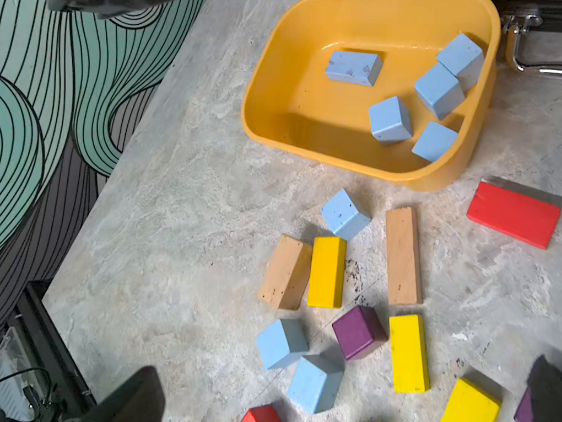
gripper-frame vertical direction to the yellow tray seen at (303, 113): down
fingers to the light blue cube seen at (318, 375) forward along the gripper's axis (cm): 13.6
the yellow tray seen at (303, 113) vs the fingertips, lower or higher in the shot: higher
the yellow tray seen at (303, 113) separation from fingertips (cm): 36.4
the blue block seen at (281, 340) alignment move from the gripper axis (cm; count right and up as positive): [-4.9, -17.6]
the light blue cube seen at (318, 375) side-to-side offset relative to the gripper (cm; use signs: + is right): -1.6
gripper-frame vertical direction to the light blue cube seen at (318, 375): down
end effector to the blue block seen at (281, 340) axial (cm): 16.6
